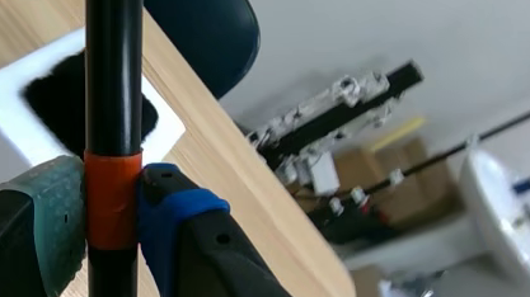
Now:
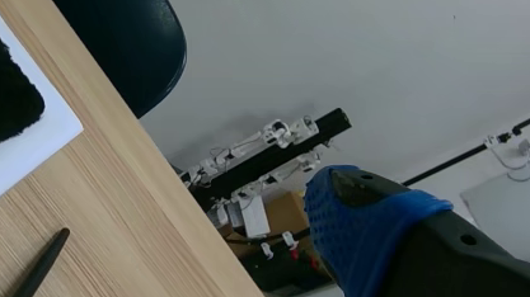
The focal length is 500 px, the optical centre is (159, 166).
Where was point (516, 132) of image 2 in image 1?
out of view
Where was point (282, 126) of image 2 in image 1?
[351, 82]
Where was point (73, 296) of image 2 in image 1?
hidden
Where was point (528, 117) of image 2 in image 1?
out of view
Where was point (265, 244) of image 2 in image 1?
[335, 199]
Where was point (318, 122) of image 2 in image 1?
[389, 76]
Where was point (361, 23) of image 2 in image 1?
out of view
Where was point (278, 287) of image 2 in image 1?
[349, 240]
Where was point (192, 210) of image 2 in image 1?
[269, 180]
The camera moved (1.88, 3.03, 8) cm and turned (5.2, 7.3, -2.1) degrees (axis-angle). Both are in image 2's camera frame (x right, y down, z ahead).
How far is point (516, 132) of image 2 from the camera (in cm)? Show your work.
Match in image 1: out of view, so can't triangulate
Depth ≈ 188.7 cm
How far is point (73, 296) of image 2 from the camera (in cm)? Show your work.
Match in image 1: hidden, so can't triangulate
Depth ≈ 35.9 cm
